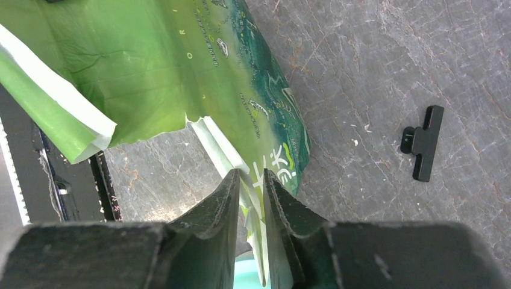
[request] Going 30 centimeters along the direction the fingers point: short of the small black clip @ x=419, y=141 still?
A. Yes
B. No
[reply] B.
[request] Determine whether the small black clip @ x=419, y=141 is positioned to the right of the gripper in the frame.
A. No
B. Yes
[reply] B.
